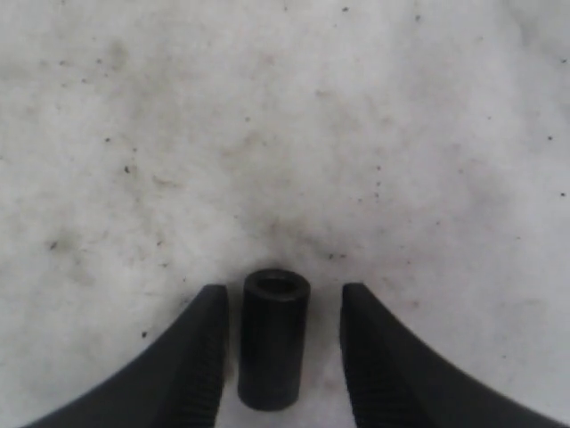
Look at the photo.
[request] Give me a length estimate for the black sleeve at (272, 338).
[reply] 3.8 cm
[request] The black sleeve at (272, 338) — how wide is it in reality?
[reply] 1.7 cm
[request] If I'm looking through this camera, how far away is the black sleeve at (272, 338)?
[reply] 11.4 cm
